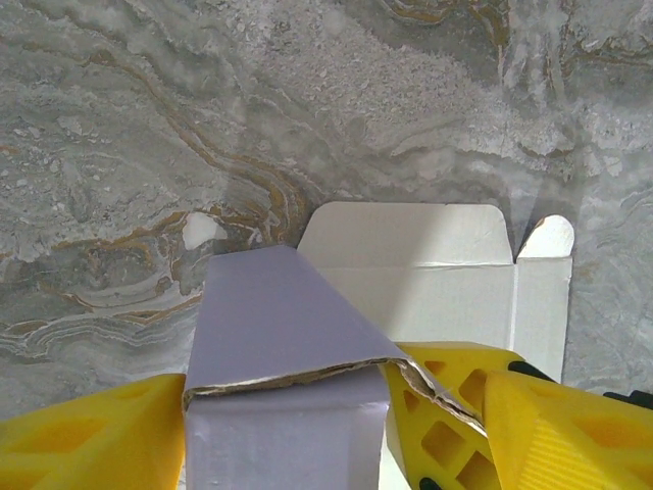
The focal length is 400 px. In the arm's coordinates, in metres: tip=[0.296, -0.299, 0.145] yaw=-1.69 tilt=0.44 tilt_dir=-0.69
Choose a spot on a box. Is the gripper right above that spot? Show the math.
Box: at (277, 315)
Going straight down, the gripper lands at: (337, 396)
Gap right in the image ≈ -0.012 m
Gap up in the image ≈ 0.015 m
Image right, in the arm's axes = (cos(yaw), sin(yaw)) = (cos(-1.69), sin(-1.69)) = (-0.119, -0.993)
Image up, in the arm's axes = (-sin(yaw), cos(yaw)) = (0.993, -0.119)
Move = gap right × image right + gap up × image up = -0.012 × (-0.119, -0.993) + 0.015 × (0.993, -0.119) = (0.016, 0.010) m
Target = tip + move = (0.296, -0.299) + (0.016, 0.010) = (0.312, -0.289) m
Distance to move = √(0.016² + 0.010²) = 0.019 m
Lined up (within 0.02 m)? 0.019 < 0.02, so yes
